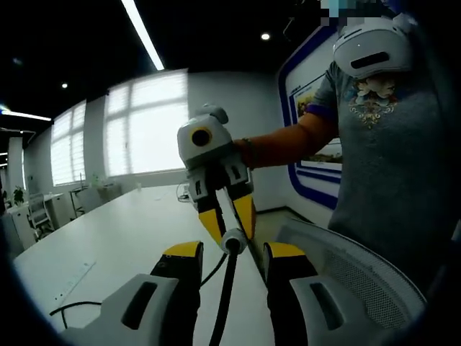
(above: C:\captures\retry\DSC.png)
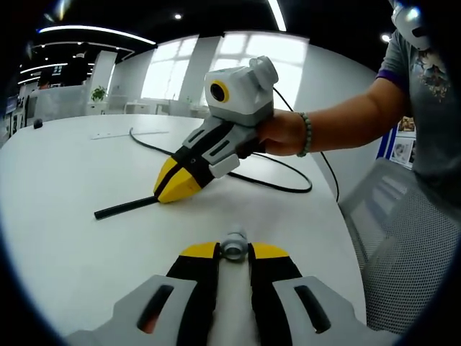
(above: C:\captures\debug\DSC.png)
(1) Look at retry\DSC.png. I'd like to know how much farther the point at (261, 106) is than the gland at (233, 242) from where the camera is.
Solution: It's 2.2 m deeper.
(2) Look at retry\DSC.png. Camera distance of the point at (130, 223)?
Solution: It's 0.7 m away.
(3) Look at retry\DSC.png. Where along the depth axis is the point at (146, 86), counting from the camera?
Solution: About 2.1 m.
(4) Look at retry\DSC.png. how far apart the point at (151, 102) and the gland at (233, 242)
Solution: They're about 2.8 m apart.
